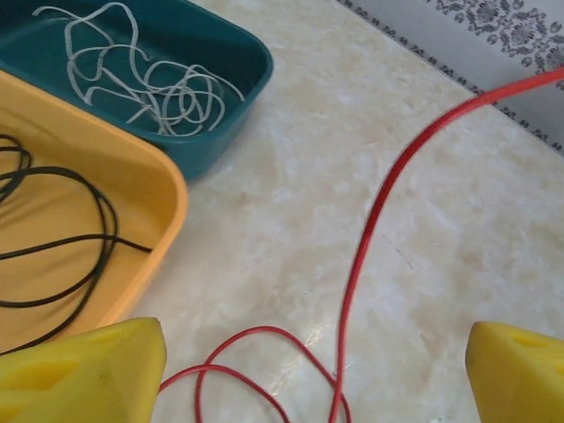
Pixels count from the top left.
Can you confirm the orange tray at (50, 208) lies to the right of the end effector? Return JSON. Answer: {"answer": false}
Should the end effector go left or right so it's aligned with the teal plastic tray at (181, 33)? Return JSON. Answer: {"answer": "left"}
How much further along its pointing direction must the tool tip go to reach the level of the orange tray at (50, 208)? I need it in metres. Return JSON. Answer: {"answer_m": 0.167}
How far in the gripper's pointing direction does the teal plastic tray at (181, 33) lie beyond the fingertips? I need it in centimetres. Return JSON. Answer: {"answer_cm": 33.3}
